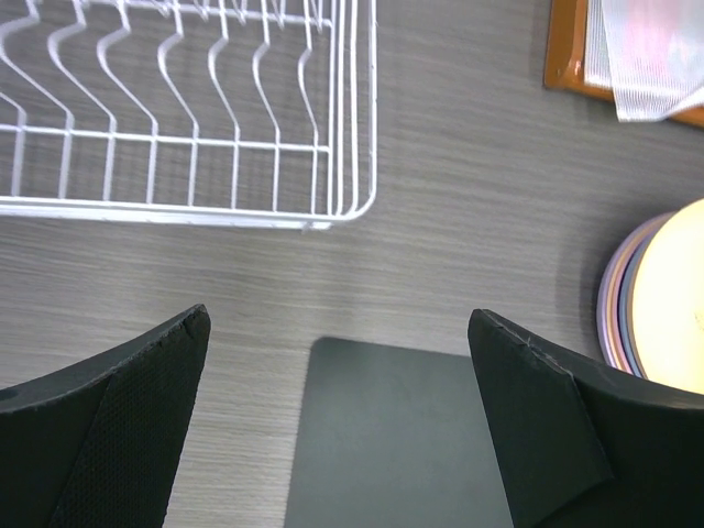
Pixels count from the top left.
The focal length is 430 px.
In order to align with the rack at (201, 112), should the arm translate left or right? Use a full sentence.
In the photo, the rack at (201, 112) is found to the left of the gripper.
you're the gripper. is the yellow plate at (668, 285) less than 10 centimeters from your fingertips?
No
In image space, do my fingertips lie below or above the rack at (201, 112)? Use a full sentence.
The fingertips appear below the rack at (201, 112) in the 2D image.
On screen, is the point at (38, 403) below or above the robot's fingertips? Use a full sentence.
In the camera image, the point at (38, 403) is below the robot's fingertips.
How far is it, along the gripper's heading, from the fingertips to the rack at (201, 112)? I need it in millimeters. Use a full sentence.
Along the gripper's pointing direction, the rack at (201, 112) lies ahead of the fingertips by 237 millimeters.
